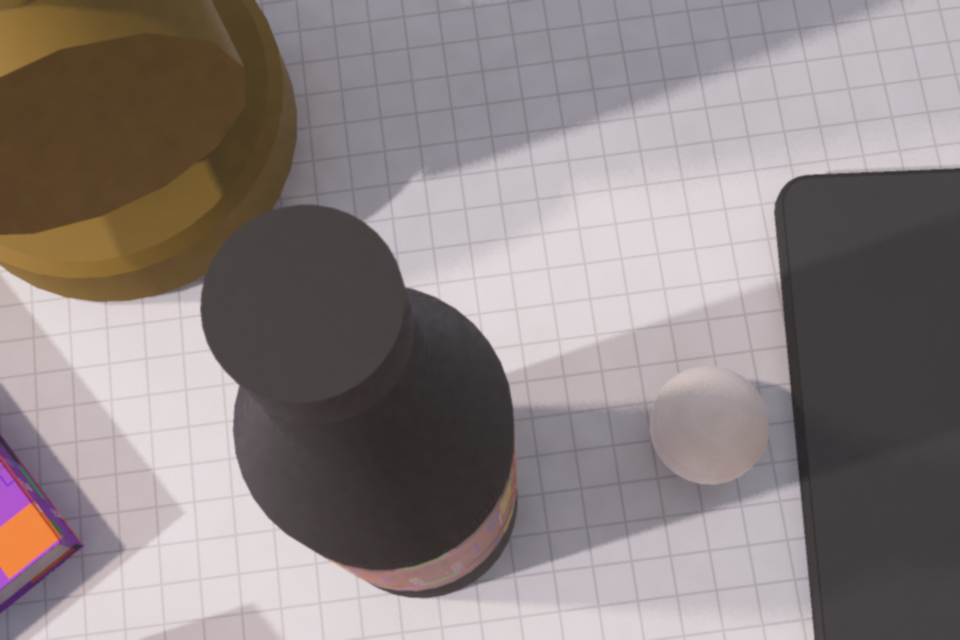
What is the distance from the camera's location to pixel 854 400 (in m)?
0.414

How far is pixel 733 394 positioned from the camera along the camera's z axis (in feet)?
1.278

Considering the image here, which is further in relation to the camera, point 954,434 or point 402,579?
point 954,434

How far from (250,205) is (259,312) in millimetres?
232

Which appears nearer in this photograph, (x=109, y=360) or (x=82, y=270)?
(x=82, y=270)

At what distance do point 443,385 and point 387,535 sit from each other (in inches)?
1.48

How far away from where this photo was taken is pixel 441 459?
25.6 cm

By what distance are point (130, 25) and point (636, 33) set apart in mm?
200

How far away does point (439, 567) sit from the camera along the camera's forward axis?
0.321 metres

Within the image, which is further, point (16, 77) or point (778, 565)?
point (778, 565)

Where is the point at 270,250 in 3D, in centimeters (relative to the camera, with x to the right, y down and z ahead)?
(-3.1, -1.0, 19.7)

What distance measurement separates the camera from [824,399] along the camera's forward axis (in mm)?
414

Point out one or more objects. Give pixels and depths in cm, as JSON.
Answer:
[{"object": "bottle", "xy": [362, 403], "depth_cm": 20.3}]

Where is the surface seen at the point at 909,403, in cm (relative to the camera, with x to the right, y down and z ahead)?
(13.2, 2.6, 41.3)

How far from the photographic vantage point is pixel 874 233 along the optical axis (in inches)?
16.82

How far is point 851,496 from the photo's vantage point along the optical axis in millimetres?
406

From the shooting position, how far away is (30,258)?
40.7 cm

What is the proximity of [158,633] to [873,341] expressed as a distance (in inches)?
9.40
